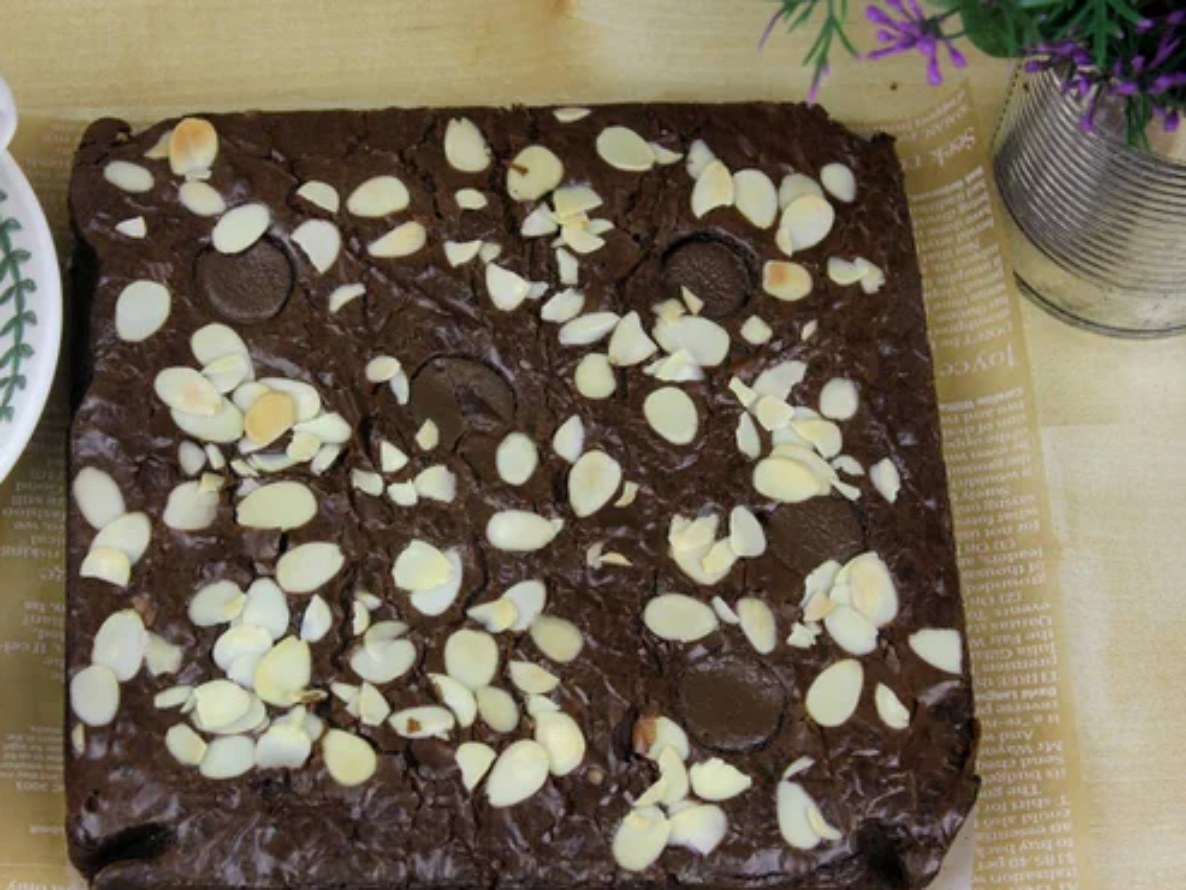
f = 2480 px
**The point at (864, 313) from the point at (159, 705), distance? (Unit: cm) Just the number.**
18.8

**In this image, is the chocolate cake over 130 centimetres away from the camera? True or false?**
False

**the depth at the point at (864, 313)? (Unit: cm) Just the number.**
58.5

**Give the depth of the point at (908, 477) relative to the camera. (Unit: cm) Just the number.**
57.3

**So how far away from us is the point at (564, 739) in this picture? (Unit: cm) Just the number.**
54.9

